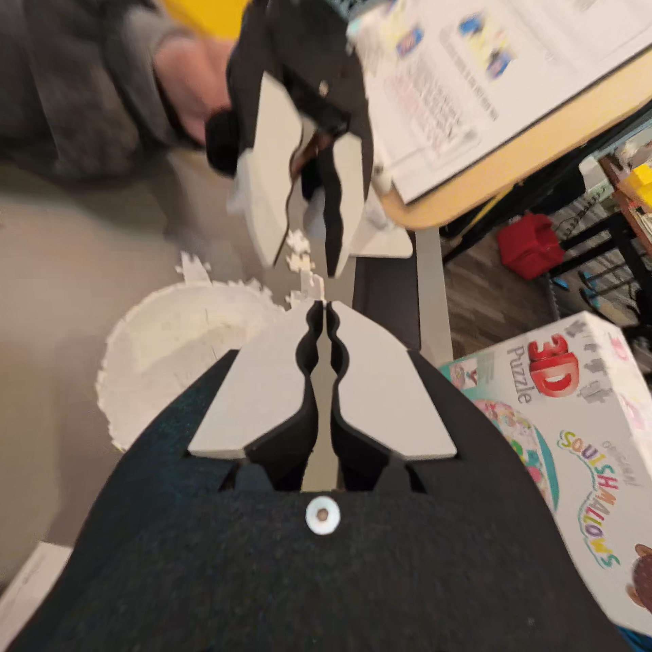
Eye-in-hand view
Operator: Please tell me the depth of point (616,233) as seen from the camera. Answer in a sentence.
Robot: Looking through the camera, point (616,233) is about 71.9 inches away.
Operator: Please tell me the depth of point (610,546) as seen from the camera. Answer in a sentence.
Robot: Looking through the camera, point (610,546) is about 6.6 inches away.
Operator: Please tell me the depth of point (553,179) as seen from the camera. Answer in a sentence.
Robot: Looking through the camera, point (553,179) is about 33.4 inches away.
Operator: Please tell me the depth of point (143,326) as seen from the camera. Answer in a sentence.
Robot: Looking through the camera, point (143,326) is about 7.1 inches away.
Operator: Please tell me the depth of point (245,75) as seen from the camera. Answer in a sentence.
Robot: Looking through the camera, point (245,75) is about 5.3 inches away.
